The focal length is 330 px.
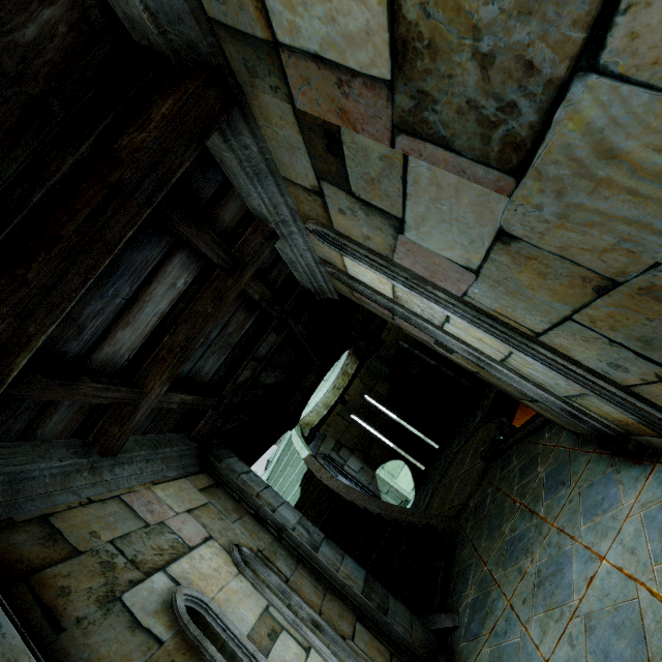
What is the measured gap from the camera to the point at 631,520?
8.97 feet

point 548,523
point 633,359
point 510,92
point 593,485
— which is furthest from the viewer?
point 548,523

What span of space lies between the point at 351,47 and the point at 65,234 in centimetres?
169

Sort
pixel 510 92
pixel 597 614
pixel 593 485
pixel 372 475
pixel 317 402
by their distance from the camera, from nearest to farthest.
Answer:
1. pixel 510 92
2. pixel 597 614
3. pixel 593 485
4. pixel 317 402
5. pixel 372 475

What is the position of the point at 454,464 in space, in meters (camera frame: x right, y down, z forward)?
(3.45, 3.74, 9.25)

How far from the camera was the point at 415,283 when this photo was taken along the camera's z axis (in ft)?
9.99

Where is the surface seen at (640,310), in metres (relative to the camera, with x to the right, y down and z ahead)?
(1.50, -0.10, 1.61)

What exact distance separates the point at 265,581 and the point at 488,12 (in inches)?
177

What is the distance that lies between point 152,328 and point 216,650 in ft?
8.98

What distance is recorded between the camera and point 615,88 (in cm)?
93

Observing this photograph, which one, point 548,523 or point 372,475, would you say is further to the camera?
point 372,475

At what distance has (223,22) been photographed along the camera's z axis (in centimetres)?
164

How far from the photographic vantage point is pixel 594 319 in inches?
73.9

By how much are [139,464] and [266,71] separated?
391 centimetres

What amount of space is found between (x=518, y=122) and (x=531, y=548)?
441 cm

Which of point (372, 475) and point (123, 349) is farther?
point (372, 475)

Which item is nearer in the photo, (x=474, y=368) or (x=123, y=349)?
(x=123, y=349)

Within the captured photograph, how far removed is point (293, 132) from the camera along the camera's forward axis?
2.11 m

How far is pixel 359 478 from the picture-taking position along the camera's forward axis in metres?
12.9

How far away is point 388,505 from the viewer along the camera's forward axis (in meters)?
7.08

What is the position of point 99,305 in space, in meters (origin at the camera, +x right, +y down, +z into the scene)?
(-1.87, -0.21, 2.68)

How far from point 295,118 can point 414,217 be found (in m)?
0.93

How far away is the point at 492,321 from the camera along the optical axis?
2.58m
